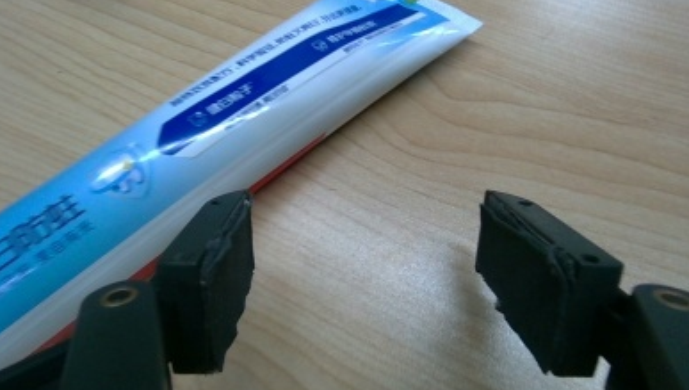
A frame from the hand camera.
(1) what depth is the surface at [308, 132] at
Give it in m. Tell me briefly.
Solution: About 0.125 m from the camera.
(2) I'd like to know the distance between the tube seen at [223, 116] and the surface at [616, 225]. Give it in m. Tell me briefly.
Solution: Approximately 0.125 m.
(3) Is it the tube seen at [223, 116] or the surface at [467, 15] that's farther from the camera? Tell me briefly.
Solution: The surface at [467, 15].
